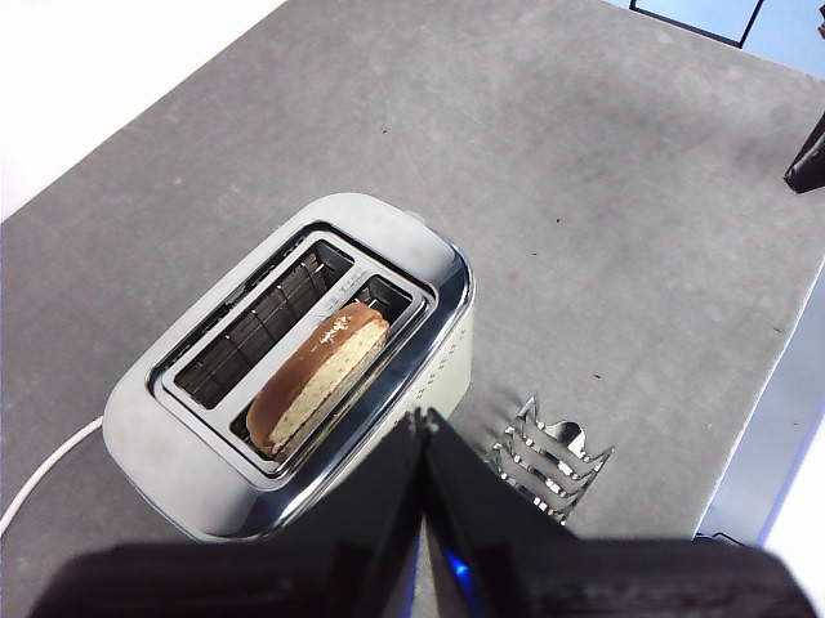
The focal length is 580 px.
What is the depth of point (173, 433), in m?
0.36
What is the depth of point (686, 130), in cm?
69.6
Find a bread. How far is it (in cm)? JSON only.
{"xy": [351, 337], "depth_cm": 32.5}
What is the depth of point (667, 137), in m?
0.69
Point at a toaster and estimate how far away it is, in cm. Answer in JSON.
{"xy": [175, 434], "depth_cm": 35.9}
